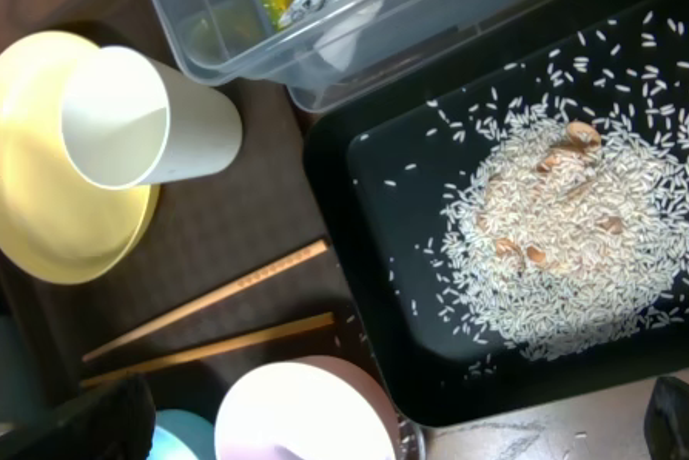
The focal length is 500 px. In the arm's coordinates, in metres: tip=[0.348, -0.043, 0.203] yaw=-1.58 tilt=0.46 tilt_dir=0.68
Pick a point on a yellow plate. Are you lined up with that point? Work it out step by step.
Yellow plate: pixel (67, 227)
Spot straight below the gripper: (502, 267)
Gap right in the picture: about -0.336 m
Gap up in the picture: about 0.016 m
Picture right, in the arm's axes = (cos(yaw), sin(yaw)) = (cos(-1.58), sin(-1.58)) = (-0.009, -1.000)
Picture up, in the arm's axes = (-sin(yaw), cos(yaw)) = (1.000, -0.009)
Move = gap right * picture right + gap up * picture up = -0.336 * (-0.009, -1.000) + 0.016 * (1.000, -0.009) = (0.019, 0.336) m
New position = tip + move = (0.348, -0.043) + (0.019, 0.336) = (0.367, 0.293) m
Length of the move = sqrt(0.019^2 + 0.336^2) = 0.337 m
Lined up (within 0.02 m)? 0.337 >= 0.02, so no
